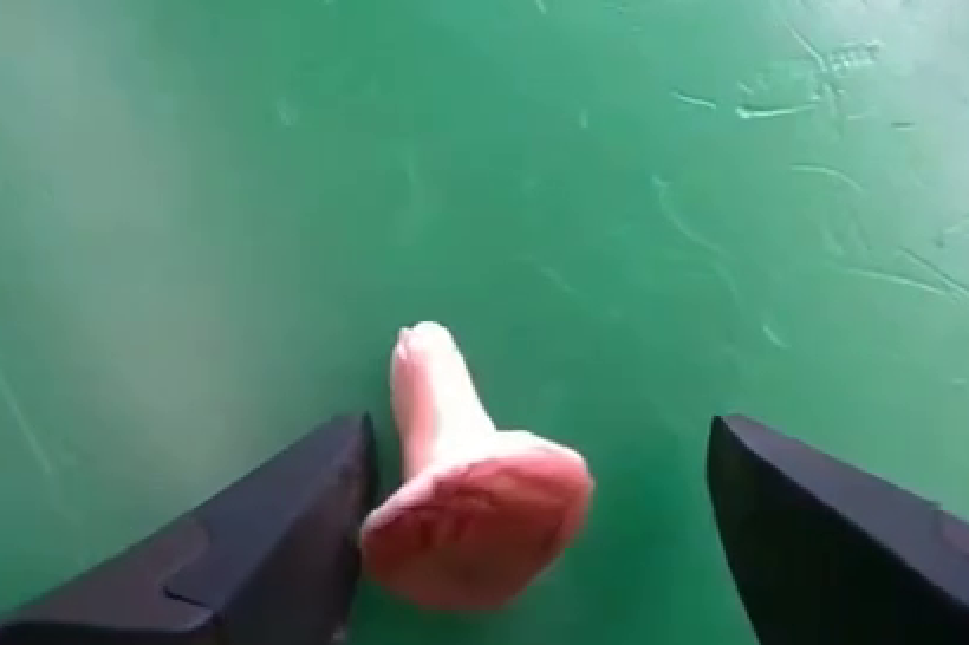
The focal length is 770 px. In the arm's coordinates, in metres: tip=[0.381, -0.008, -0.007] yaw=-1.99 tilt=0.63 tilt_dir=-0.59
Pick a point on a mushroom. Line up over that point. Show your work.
Mushroom: at (462, 504)
Where the gripper would land: (560, 458)
Error right in the image: about -0.016 m
Error up in the image: about -0.007 m
Image right, in the arm's axes = (cos(yaw), sin(yaw)) = (cos(-1.99), sin(-1.99)) = (-0.407, -0.913)
Image up, in the arm's axes = (-sin(yaw), cos(yaw)) = (0.913, -0.407)
Move = error right * image right + error up * image up = -0.016 * (-0.407, -0.913) + (-0.007) * (0.913, -0.407) = (0.000, 0.017) m
Goal = tip + move = (0.381, -0.008) + (0.000, 0.017) = (0.381, 0.009) m
Distance to move = sqrt(0.000^2 + 0.017^2) = 0.017 m
Lined up already (within 0.02 m)? 0.017 < 0.02, so yes
